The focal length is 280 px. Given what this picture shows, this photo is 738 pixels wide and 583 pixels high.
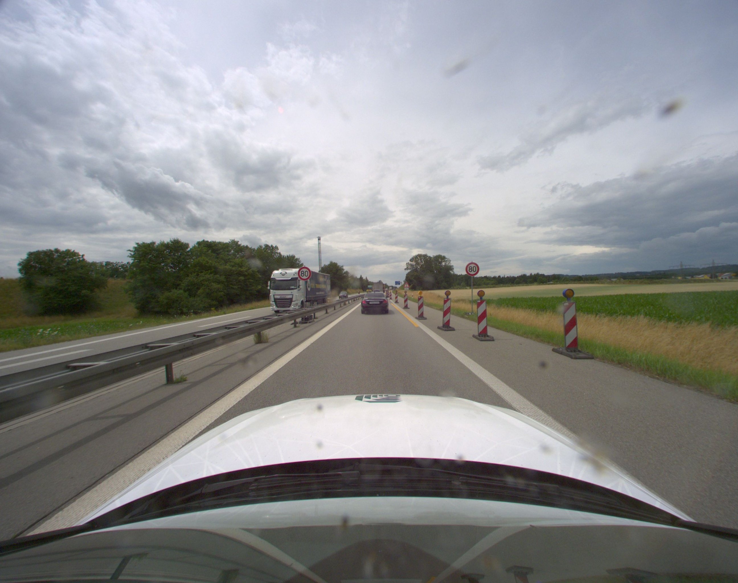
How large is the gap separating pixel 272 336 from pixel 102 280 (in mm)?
66967

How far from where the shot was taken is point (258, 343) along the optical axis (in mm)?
9080

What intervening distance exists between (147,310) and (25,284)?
2225 centimetres

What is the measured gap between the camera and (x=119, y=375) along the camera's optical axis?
12.4 feet

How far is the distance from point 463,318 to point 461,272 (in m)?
2.47

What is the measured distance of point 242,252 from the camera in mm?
72720

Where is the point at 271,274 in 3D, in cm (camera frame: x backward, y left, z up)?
(-7383, 2755, 404)

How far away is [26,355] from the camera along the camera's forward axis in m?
8.60

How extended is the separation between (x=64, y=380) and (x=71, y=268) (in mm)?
73613

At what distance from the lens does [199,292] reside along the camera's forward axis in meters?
49.7

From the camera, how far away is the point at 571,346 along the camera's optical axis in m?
6.28

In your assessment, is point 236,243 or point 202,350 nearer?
point 202,350

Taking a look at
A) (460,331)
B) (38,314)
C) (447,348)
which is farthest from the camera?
(38,314)

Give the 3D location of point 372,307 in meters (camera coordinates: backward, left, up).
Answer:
(-16.97, 0.08, -1.04)

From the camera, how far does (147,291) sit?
51.2 metres

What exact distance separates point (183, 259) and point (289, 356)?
62553 mm

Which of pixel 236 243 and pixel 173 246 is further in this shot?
pixel 236 243

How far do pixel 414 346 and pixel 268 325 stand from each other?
485 centimetres

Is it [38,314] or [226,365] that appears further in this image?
[38,314]

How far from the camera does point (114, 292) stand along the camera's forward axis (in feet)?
208

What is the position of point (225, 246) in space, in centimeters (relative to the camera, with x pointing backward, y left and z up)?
(-6952, 3752, 1085)

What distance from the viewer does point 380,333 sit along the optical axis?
9911 millimetres

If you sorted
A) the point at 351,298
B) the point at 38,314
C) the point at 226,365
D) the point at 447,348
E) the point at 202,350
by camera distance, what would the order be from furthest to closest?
1. the point at 38,314
2. the point at 351,298
3. the point at 447,348
4. the point at 226,365
5. the point at 202,350
